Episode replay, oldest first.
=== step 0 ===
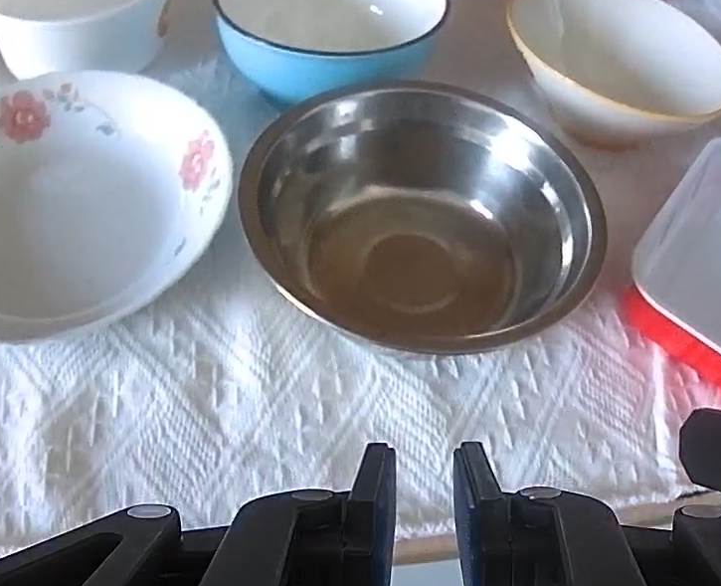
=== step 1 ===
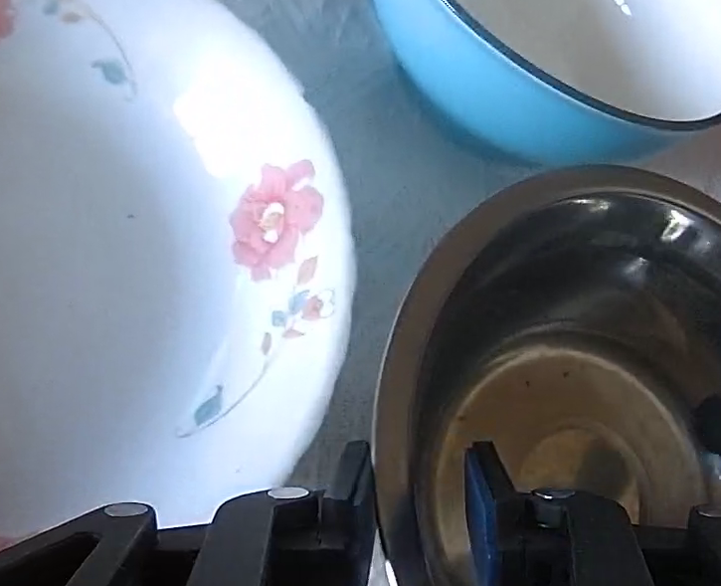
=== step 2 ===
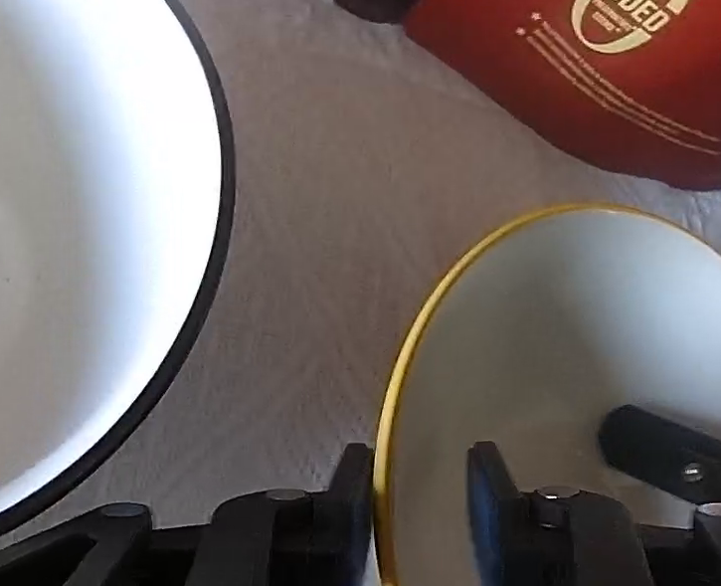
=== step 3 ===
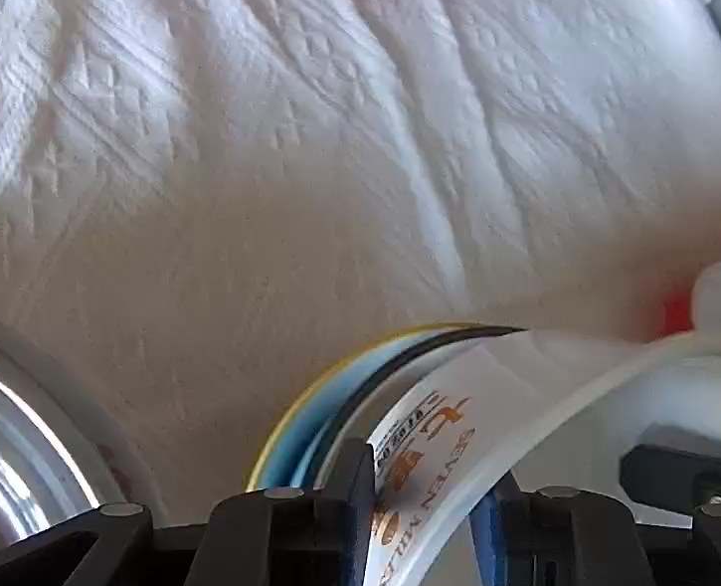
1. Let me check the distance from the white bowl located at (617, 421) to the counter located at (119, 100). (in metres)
Between the white bowl located at (617, 421) and the counter located at (119, 100), the distance is 0.215 m.
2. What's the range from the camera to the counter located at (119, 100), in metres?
Relative to the camera, the counter located at (119, 100) sits at a depth of 0.278 m.
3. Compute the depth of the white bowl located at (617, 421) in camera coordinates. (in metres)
In camera coordinates, the white bowl located at (617, 421) has a depth of 0.189 m.
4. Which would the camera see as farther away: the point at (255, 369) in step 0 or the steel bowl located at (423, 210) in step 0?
Seen from the camera, of the point at (255, 369) in step 0 and the steel bowl located at (423, 210) in step 0 the further one is the steel bowl located at (423, 210) in step 0.
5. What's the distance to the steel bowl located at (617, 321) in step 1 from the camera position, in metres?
The steel bowl located at (617, 321) in step 1 lies at roughly 0.200 m from the camera.
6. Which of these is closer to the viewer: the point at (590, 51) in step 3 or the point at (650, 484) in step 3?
From the camera's viewpoint, the closer of the point at (590, 51) in step 3 and the point at (650, 484) in step 3 is the point at (650, 484) in step 3.
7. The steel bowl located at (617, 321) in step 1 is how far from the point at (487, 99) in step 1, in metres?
The point at (487, 99) in step 1 and the steel bowl located at (617, 321) in step 1 sit about 0.072 m from each other.
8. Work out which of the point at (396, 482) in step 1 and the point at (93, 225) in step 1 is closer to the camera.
In the comparison between the point at (396, 482) in step 1 and the point at (93, 225) in step 1, the closer to the camera is the point at (396, 482) in step 1.
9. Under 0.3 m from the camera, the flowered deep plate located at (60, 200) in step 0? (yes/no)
No.
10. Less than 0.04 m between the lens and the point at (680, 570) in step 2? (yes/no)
No.
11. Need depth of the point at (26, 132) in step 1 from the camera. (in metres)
Seen from the camera, the point at (26, 132) in step 1 lies at a depth of 0.202 m.
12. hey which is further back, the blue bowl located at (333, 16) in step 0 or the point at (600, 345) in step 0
Between the blue bowl located at (333, 16) in step 0 and the point at (600, 345) in step 0, the object deeper in the scene is the blue bowl located at (333, 16) in step 0.
